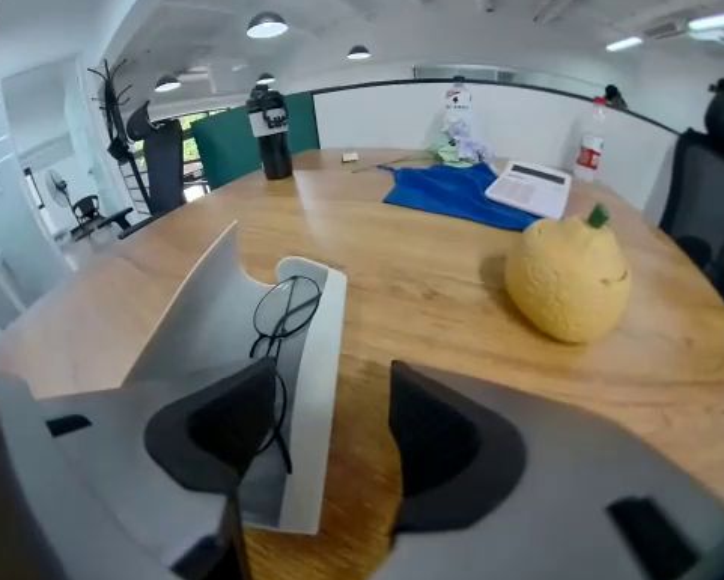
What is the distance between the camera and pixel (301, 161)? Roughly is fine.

Roughly 59 centimeters.

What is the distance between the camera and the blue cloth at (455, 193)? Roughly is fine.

Roughly 31 centimeters.

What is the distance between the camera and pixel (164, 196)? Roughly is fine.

Roughly 86 centimeters.

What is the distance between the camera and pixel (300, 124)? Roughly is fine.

Roughly 70 centimeters.

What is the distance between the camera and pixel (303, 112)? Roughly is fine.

Roughly 67 centimeters.

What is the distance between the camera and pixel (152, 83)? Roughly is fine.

Roughly 206 centimeters.

